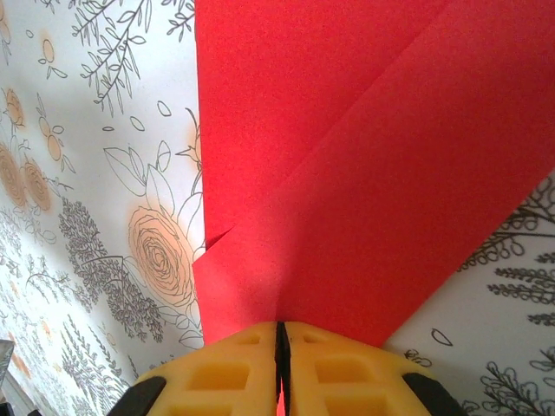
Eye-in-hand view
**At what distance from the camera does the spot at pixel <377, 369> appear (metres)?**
0.064 m

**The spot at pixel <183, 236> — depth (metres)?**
0.109 m

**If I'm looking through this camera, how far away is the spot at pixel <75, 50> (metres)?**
0.115 m

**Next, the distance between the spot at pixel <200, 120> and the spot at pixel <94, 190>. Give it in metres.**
0.078 m

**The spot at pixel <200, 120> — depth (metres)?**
0.087 m

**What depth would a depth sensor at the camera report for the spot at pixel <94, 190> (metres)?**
0.138 m

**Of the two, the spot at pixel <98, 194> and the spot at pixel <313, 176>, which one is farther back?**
The spot at pixel <98, 194>

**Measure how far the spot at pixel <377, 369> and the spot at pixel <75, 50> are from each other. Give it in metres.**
0.133 m

